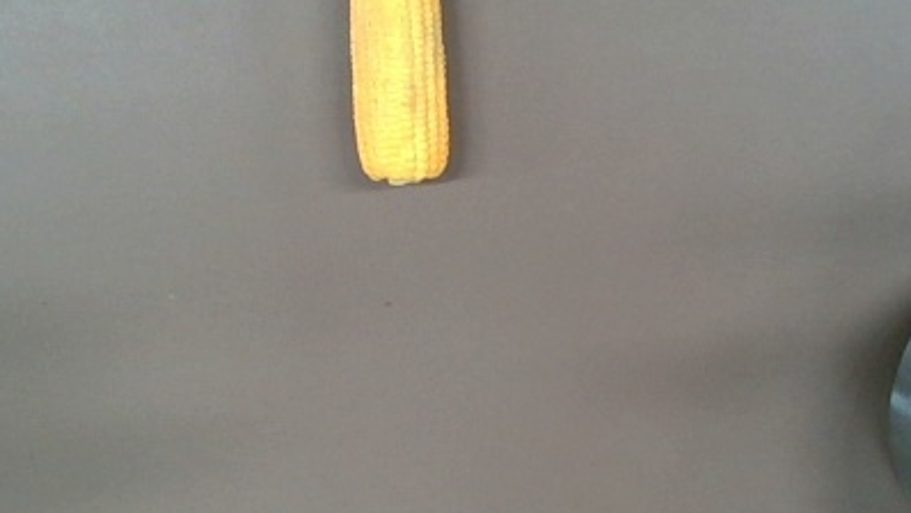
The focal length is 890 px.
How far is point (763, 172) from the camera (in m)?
0.522
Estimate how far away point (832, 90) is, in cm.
51.0
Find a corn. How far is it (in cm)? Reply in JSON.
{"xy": [401, 90], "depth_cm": 46.5}
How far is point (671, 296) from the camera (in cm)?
54.1
